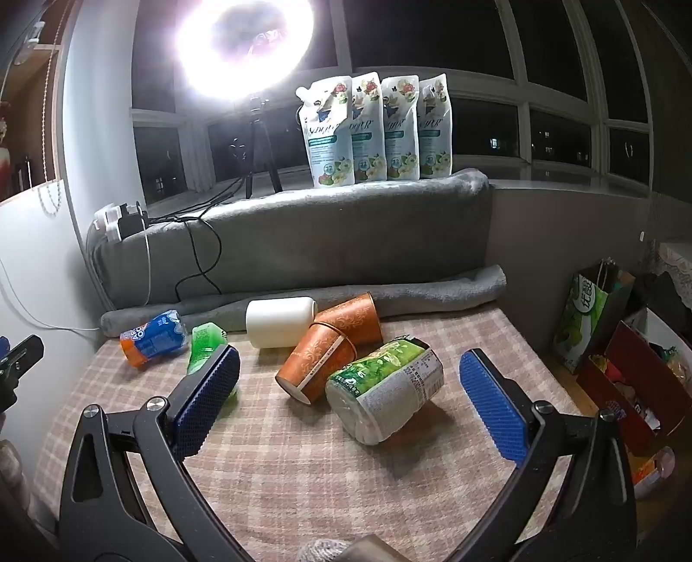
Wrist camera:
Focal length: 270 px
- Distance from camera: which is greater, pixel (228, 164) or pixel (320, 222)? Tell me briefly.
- Farther: pixel (228, 164)
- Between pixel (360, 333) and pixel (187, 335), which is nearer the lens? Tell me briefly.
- Should be pixel (360, 333).
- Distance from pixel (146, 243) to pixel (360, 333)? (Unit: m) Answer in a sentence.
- That's roughly 0.414 metres.
